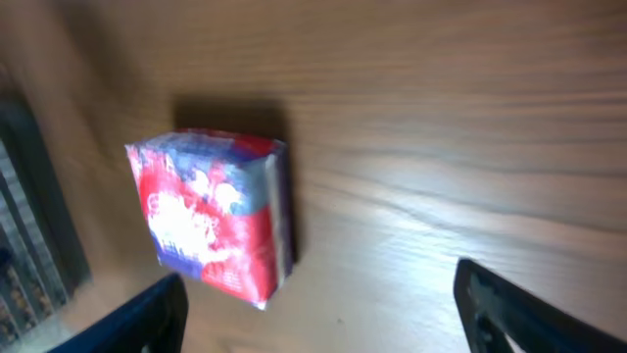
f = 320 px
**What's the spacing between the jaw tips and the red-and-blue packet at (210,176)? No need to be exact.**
6 in

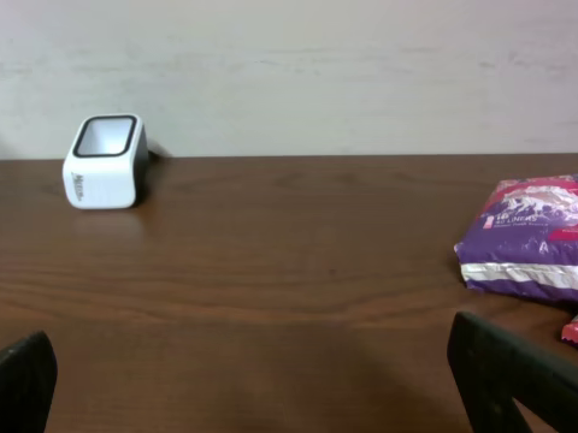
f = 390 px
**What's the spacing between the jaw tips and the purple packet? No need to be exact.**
12 in

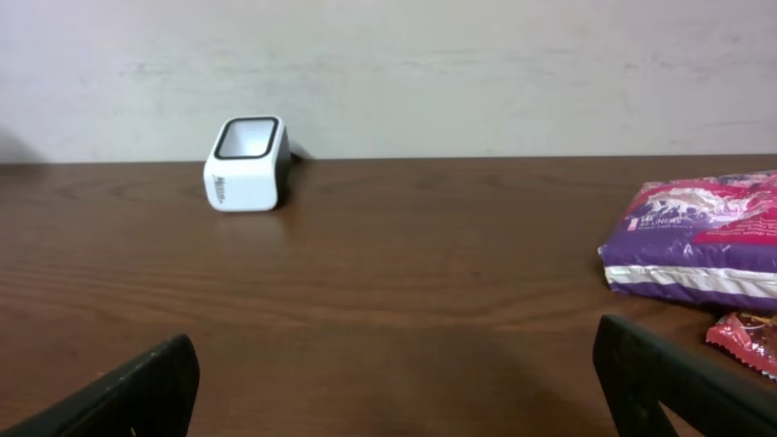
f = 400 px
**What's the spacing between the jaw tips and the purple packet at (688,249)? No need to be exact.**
12 in

